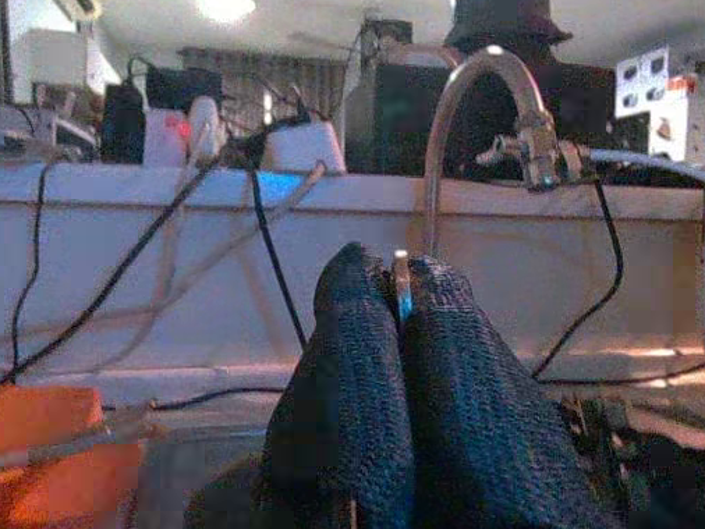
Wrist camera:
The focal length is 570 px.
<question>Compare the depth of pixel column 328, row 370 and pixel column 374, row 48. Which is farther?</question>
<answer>pixel column 374, row 48</answer>
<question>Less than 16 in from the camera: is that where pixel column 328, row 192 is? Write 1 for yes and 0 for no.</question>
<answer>0</answer>
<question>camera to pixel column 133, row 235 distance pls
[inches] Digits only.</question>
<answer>20.2</answer>
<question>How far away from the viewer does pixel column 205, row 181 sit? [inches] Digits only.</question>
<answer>20.3</answer>
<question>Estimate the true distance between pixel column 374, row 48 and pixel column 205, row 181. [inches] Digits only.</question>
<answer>15.3</answer>
